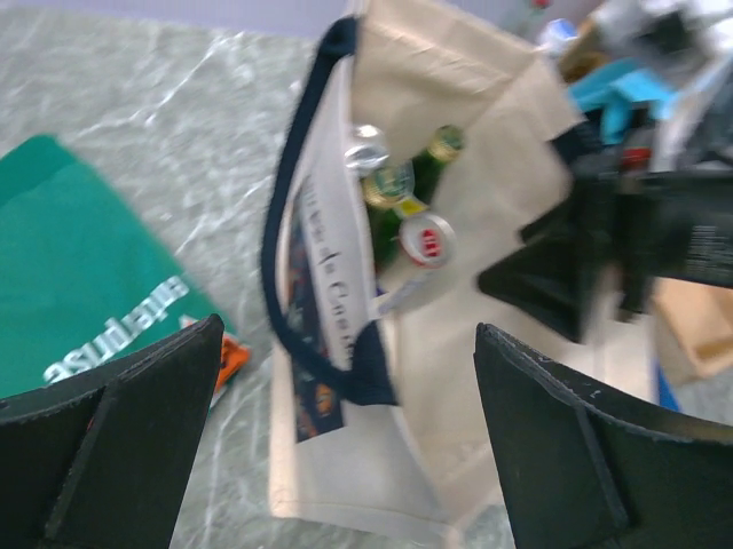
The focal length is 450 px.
The 3D distance between the spot at (178, 320) and the spot at (507, 531) comes to 37.4 cm.
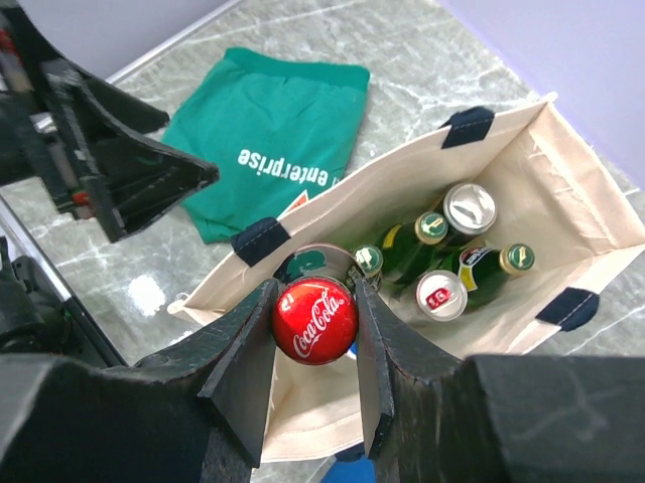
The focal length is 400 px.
The 3D distance between the spot at (615, 30) and the spot at (257, 238) comes to 52.7 cm.
